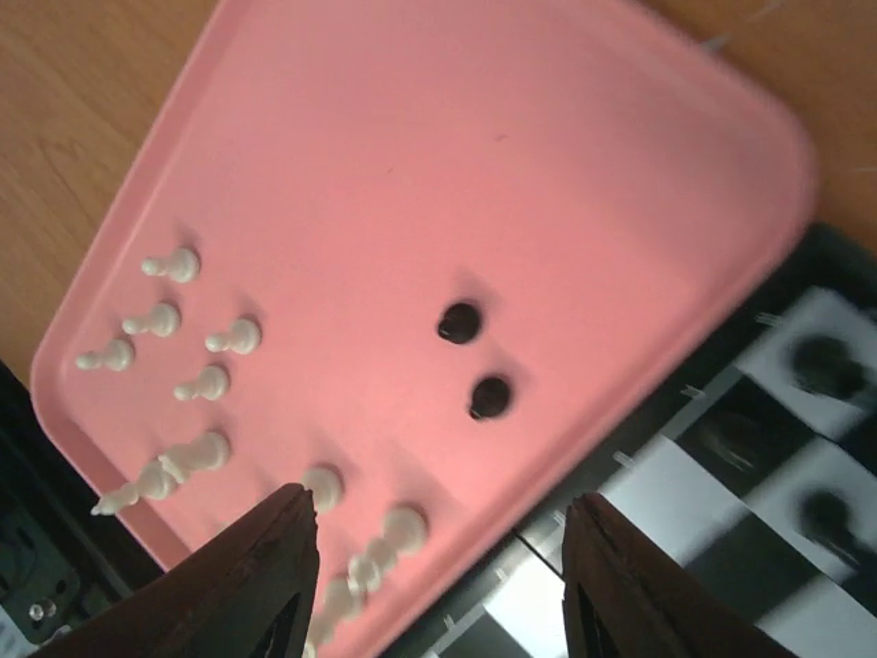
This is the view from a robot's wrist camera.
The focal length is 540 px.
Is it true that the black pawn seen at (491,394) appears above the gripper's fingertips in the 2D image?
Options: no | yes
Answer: yes
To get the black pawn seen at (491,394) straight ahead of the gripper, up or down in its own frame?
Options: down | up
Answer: down
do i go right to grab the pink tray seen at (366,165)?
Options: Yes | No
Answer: No
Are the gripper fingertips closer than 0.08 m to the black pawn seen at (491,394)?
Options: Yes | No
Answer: No
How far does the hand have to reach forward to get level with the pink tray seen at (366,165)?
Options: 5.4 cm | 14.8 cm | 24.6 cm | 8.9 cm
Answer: 14.8 cm
